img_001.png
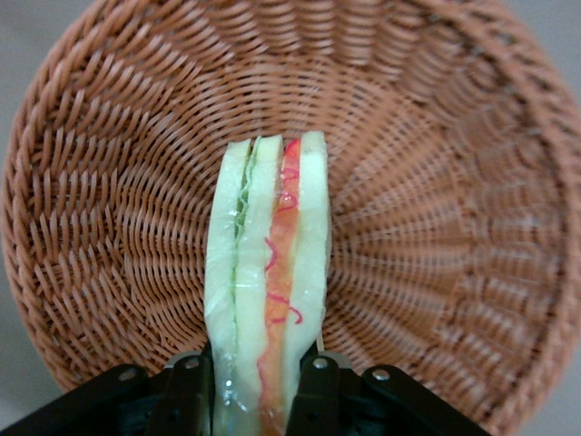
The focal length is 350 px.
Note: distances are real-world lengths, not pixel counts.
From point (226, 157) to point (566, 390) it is twenty-six centimetres.
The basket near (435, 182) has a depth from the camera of twenty centimetres.
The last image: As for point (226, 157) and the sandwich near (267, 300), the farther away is point (226, 157).
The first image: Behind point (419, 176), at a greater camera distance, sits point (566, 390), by four centimetres.
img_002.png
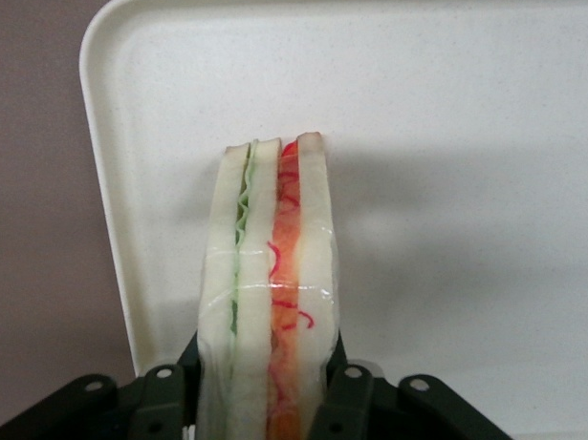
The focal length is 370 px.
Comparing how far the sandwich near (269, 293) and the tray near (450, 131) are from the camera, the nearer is the sandwich.
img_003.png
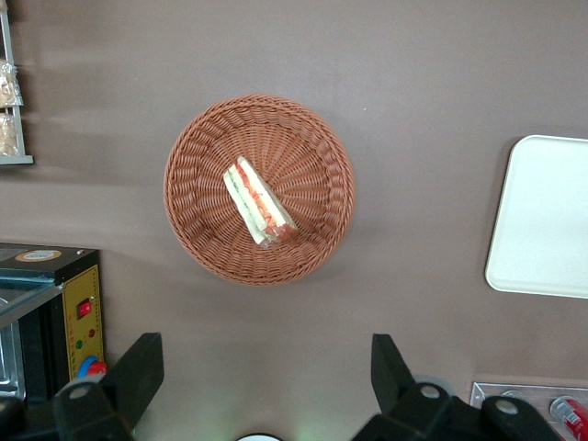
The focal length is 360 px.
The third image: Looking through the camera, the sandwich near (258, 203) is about fifty-one centimetres away.
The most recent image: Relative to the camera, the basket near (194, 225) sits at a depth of fifty-nine centimetres.
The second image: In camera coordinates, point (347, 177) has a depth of eighteen centimetres.
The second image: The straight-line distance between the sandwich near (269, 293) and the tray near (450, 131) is twelve centimetres.
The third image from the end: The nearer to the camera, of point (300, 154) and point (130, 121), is point (300, 154).
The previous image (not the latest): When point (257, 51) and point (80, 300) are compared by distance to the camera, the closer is point (257, 51).
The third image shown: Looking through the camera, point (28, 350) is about fifty-two centimetres away.
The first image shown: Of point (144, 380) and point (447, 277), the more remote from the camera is point (447, 277).
